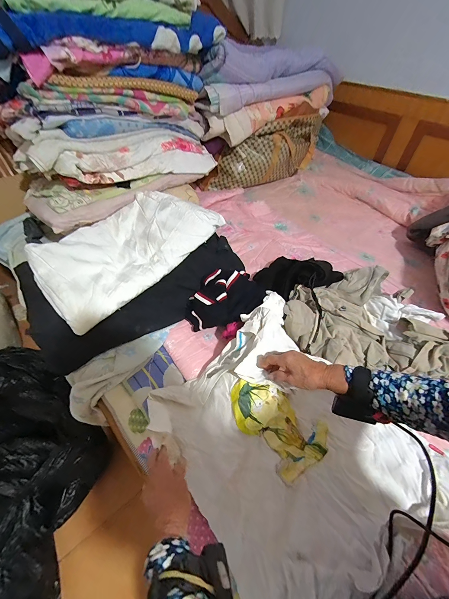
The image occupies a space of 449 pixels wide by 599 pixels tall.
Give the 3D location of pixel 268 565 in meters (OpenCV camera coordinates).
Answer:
(0.071, 0.427, 0.396)

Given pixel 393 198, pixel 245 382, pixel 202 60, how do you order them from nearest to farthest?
pixel 245 382 < pixel 202 60 < pixel 393 198

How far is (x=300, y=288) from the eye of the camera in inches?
27.29

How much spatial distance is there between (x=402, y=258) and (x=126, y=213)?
1.024 m

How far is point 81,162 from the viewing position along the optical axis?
716 mm

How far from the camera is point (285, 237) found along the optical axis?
38.57 inches

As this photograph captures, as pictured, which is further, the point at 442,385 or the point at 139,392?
the point at 139,392

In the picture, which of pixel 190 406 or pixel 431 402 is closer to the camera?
pixel 431 402

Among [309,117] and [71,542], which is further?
[309,117]

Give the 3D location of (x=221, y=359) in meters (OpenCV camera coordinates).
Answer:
(-0.007, 0.147, 0.609)

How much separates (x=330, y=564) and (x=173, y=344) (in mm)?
517

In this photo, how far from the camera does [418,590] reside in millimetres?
384

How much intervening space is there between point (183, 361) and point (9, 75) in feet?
2.728

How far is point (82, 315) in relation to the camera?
2.004ft

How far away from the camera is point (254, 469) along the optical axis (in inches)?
18.17

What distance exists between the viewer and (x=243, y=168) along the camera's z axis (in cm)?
115.7

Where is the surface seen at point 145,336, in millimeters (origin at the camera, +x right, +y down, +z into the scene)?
(-220, 104, 688)

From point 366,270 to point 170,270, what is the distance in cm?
54.7

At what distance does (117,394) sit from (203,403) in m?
0.222

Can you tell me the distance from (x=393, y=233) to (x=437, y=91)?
77.7 centimetres

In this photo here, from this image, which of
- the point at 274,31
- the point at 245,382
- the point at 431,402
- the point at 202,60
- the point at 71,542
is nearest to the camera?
the point at 431,402

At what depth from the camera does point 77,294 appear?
62.6 cm

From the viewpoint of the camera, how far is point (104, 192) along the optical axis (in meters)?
0.823
